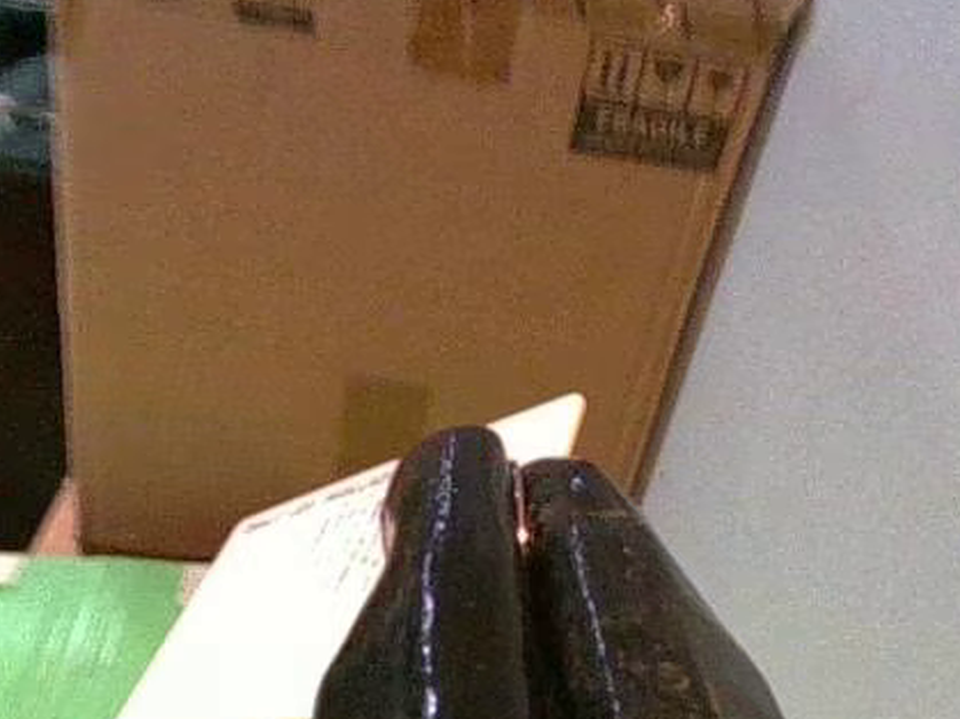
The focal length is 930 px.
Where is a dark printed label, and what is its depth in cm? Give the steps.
Location: (656, 106)
Edge pixels: (582, 92), (731, 117)
Size in the image = √((731 - 582)² + (117 - 92)²) = 151 px
Real size ≈ 7.3 cm
Distance = focal length × real size / size in the image = 930 × 7.3 / 151 = 45.0 cm
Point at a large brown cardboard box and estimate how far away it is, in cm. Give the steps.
Location: (397, 163)
Edge pixels: (60, 233), (713, 233)
Size in the image = 713 - 60 = 653 px
Real size ≈ 31.5 cm
Distance = focal length × real size / size in the image = 930 × 31.5 / 653 = 44.9 cm
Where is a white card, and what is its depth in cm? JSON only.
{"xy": [244, 660], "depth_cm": 14.9}
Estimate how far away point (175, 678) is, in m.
0.157
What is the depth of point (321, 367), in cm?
47.9
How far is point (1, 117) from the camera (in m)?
0.898
